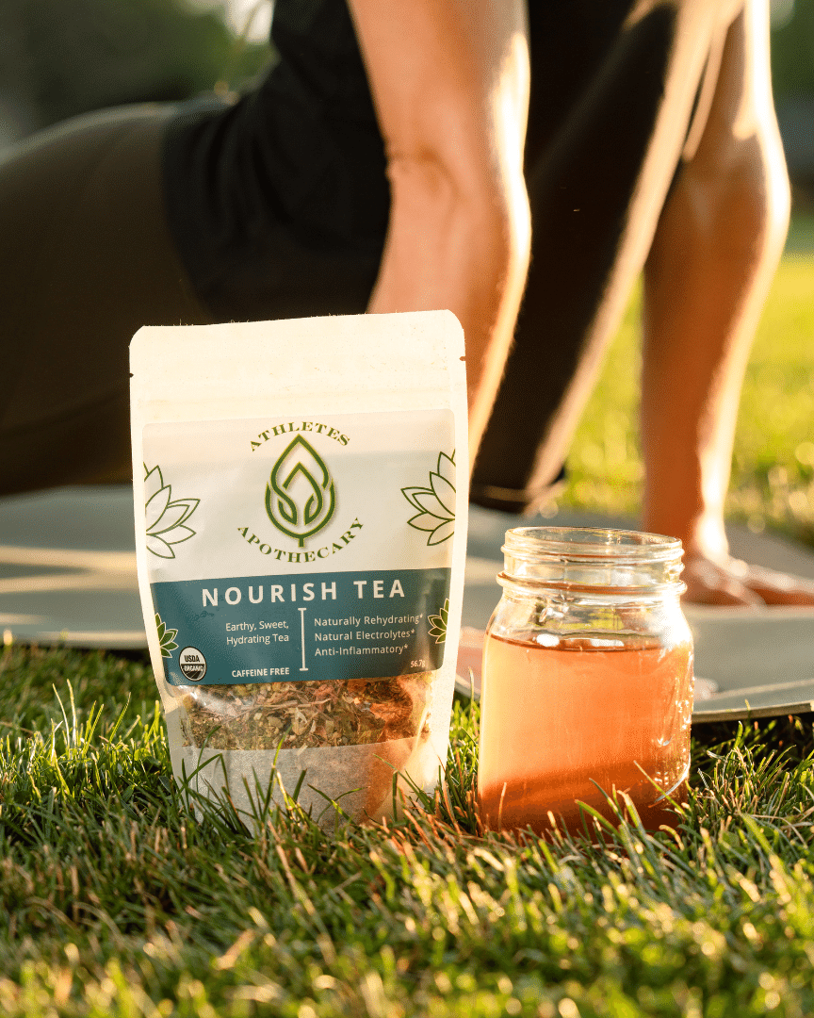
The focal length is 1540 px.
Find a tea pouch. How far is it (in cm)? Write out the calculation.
Location: (301, 551)
Opposite edges: (297, 320), (326, 825)
Size in pixels = sqrt((326 - 297)**2 + (825 - 320)**2) = 506 px
True size ~ 20.2 cm
Distance from the camera = focal length * true size / size in pixels = 1540 * 20.2 / 506 = 61.5 cm
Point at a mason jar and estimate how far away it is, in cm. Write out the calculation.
Location: (585, 680)
Opposite edges: (573, 829), (600, 531)
Size in pixels = sqrt((600 - 573)**2 + (829 - 531)**2) = 299 px
True size ~ 11.6 cm
Distance from the camera = focal length * true size / size in pixels = 1540 * 11.6 / 299 = 59.7 cm
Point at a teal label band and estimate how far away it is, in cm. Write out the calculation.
Location: (301, 625)
Opposite edges: (159, 633), (446, 619)
Size in pixels = sqrt((446 - 159)**2 + (633 - 619)**2) = 287 px
True size ~ 11.5 cm
Distance from the camera = focal length * true size / size in pixels = 1540 * 11.5 / 287 = 61.7 cm
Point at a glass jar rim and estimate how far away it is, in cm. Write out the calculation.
Location: (592, 545)
Opposite edges: (506, 541), (683, 549)
Size in pixels = sqrt((683 - 506)**2 + (549 - 541)**2) = 177 px
True size ~ 7.0 cm
Distance from the camera = focal length * true size / size in pixels = 1540 * 7.0 / 177 = 60.9 cm
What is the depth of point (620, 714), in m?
0.59
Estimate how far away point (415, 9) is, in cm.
71.4
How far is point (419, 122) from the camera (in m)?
0.74
